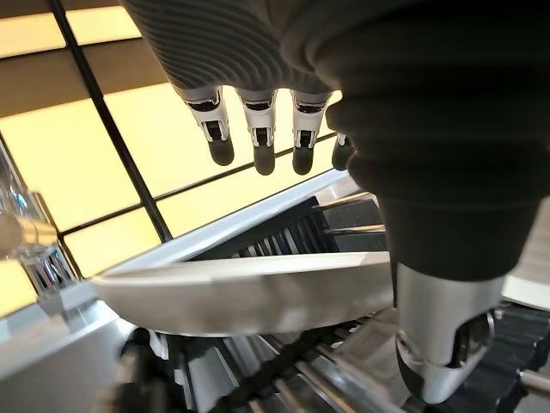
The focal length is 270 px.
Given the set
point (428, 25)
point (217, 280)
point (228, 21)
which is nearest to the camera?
point (428, 25)

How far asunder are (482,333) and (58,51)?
1.27 m

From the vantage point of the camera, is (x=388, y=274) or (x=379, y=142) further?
(x=388, y=274)

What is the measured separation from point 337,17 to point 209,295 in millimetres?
102

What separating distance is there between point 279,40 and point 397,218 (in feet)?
0.17

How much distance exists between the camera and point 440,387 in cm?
8.7

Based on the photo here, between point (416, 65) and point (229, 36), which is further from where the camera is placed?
point (229, 36)

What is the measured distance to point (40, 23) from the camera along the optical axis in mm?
870

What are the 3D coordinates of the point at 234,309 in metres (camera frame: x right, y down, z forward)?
(-0.020, 0.038, 0.116)

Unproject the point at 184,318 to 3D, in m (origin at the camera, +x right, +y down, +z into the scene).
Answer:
(-0.044, 0.044, 0.122)

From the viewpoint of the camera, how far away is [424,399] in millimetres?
93

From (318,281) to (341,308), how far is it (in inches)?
0.75

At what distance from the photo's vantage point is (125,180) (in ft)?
2.99

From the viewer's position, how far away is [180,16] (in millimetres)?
67

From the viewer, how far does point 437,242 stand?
65 mm

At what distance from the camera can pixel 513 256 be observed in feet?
0.21

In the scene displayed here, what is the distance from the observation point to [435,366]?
0.270ft

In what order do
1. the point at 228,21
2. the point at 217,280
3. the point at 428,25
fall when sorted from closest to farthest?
1. the point at 428,25
2. the point at 228,21
3. the point at 217,280

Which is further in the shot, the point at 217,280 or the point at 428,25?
the point at 217,280

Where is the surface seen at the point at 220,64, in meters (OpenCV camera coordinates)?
(-0.019, -0.048, 0.083)

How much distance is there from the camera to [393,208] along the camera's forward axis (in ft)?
0.22

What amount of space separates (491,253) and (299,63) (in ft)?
0.21
